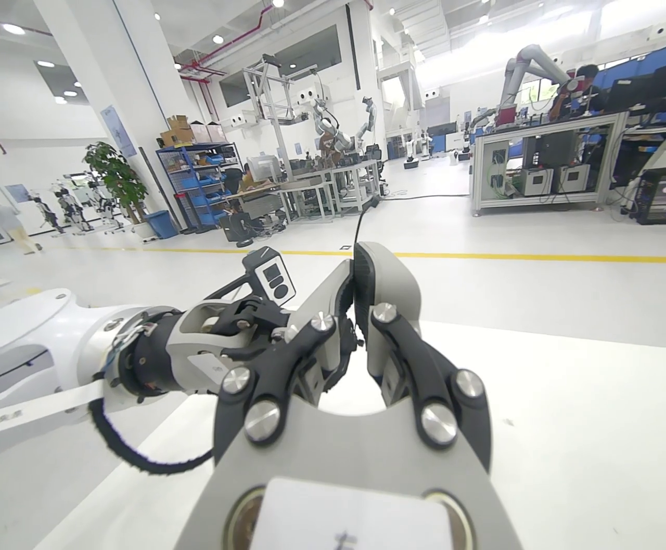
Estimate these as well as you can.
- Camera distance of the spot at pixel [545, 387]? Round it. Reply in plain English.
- The spot at pixel [545, 387] sits 0.3 meters from the camera.
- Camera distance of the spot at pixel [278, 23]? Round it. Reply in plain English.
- The spot at pixel [278, 23] sits 5.0 meters from the camera.
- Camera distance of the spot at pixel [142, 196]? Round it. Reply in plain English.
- The spot at pixel [142, 196] sits 4.2 meters from the camera.
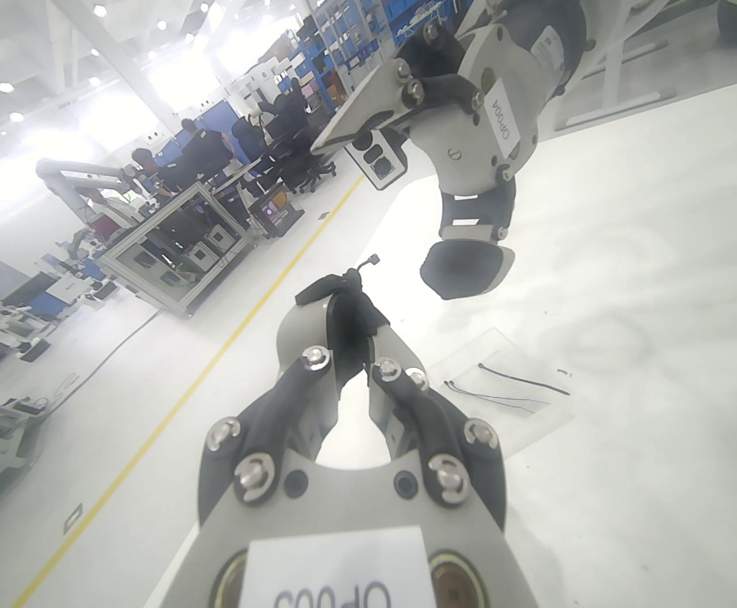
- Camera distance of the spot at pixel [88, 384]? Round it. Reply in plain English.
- The spot at pixel [88, 384] sits 3.0 meters from the camera.
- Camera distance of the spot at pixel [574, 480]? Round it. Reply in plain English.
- The spot at pixel [574, 480] sits 0.2 meters from the camera.
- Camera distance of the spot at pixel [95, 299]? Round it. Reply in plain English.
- The spot at pixel [95, 299] sits 5.0 meters from the camera.
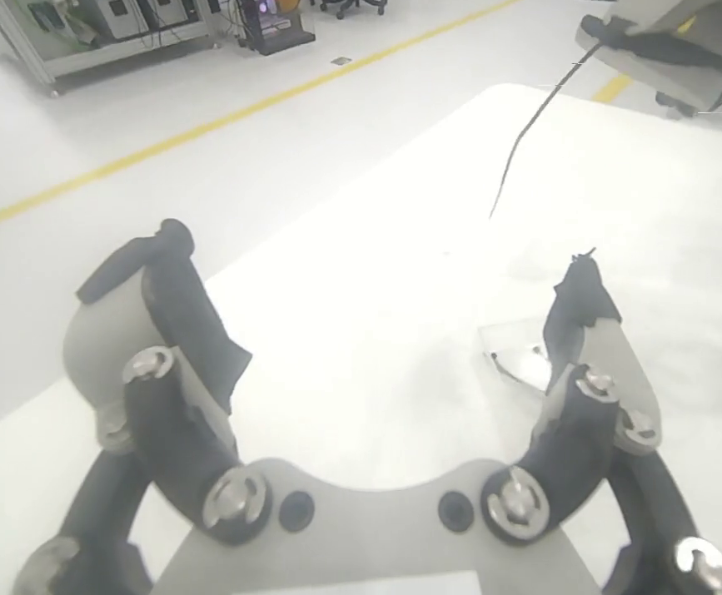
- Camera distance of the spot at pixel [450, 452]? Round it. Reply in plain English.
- The spot at pixel [450, 452] sits 0.3 meters from the camera.
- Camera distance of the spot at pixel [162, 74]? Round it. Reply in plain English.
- The spot at pixel [162, 74] sits 2.5 meters from the camera.
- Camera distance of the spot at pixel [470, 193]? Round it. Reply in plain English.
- The spot at pixel [470, 193] sits 0.5 meters from the camera.
